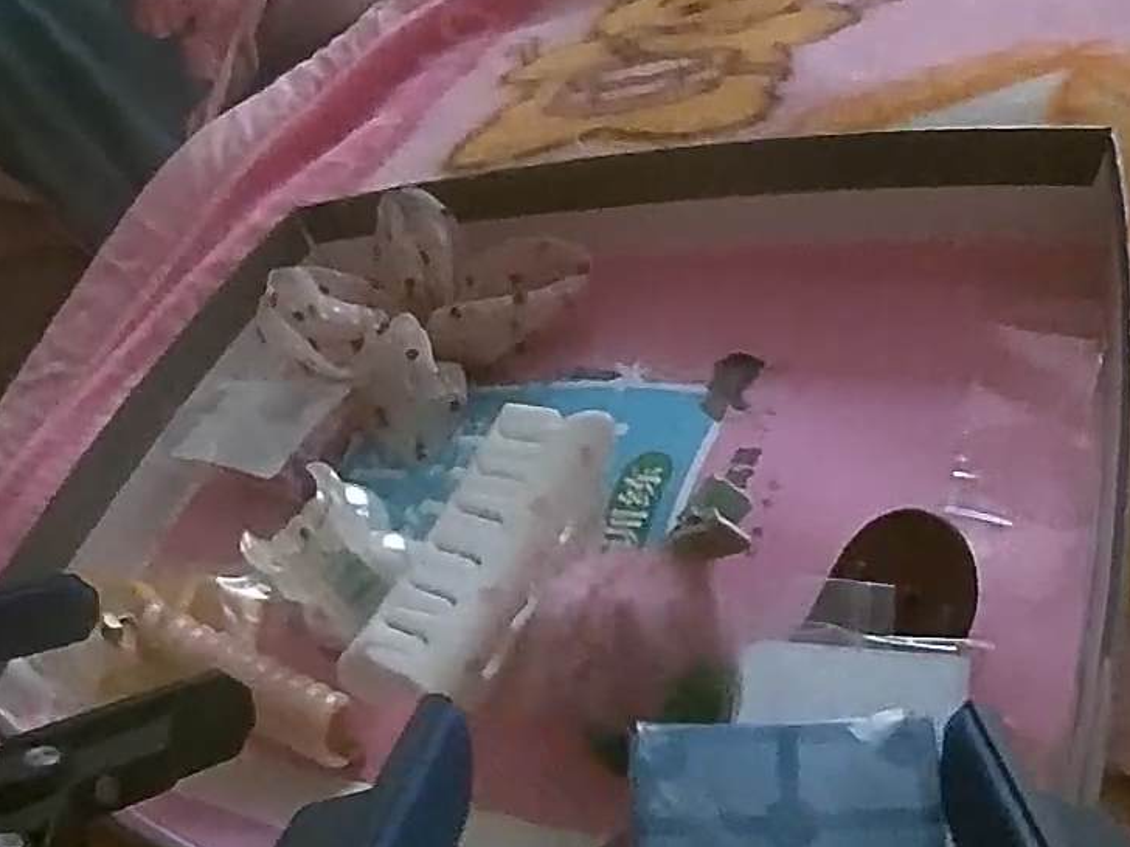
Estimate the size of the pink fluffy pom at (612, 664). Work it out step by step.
Actual size ≈ 3.6 cm
Edges: (590, 733), (652, 547)
Size in pixels = √((652 − 590)² + (733 − 547)²) = 196 px
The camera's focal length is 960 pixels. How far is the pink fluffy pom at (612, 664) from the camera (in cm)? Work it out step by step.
Distance = focal length × actual size / size in pixels = 960 × 3.6 / 196 = 17.6 cm
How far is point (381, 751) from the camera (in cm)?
20.3
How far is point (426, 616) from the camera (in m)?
0.17
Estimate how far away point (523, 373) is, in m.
0.27
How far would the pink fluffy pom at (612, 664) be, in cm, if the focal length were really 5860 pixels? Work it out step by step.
Distance = focal length × actual size / size in pixels = 5860 × 3.6 / 196 = 107.6 cm
